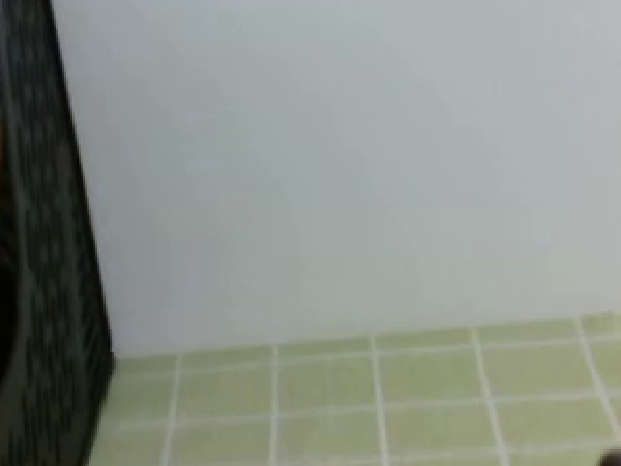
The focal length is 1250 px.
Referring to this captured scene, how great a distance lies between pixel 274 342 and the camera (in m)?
0.639

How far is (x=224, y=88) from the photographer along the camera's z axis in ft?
1.904

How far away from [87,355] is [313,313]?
0.394 ft

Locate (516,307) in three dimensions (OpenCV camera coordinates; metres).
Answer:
(0.100, 0.036, 0.634)

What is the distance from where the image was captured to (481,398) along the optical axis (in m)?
0.578

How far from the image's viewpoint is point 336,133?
0.592 meters

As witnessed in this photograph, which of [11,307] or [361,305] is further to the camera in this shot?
[361,305]

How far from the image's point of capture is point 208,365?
2.050 ft

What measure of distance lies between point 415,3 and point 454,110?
5.5 cm

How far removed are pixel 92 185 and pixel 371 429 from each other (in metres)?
0.176

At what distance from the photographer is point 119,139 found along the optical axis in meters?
0.591

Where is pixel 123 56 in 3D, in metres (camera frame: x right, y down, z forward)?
(-0.086, -0.082, 0.572)

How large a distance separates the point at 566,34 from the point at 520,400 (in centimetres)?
16.4

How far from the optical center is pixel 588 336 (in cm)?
61.5

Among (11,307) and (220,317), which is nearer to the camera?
(11,307)

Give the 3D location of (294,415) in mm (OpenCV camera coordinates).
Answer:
(-7, 84, 580)

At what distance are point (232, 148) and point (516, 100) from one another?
132mm

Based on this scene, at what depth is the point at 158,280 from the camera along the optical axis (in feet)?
2.048

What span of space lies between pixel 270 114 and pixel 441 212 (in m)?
0.096

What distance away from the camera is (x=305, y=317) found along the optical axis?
0.635 metres
